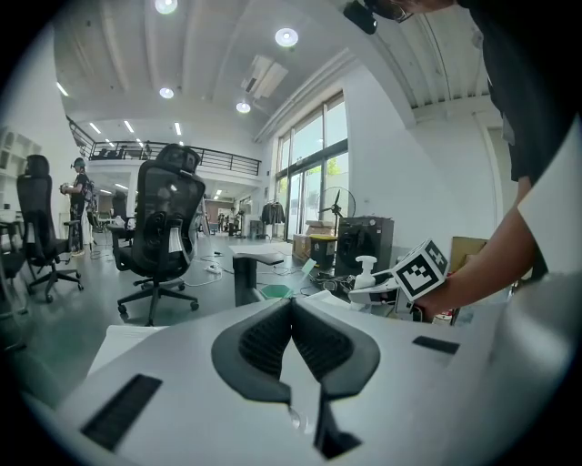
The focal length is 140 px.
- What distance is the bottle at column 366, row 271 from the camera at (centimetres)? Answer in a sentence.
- From where the picture was taken, the bottle at column 366, row 271 is about 30.3 centimetres away.
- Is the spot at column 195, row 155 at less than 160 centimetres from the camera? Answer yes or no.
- Yes
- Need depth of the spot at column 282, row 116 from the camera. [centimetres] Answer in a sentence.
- Looking through the camera, the spot at column 282, row 116 is about 448.6 centimetres away.
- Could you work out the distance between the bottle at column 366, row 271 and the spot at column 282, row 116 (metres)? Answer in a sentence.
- From the bottle at column 366, row 271 to the spot at column 282, row 116 it is 6.281 metres.
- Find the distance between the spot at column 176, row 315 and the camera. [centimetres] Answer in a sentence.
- From the lens, the spot at column 176, row 315 is about 78.4 centimetres away.
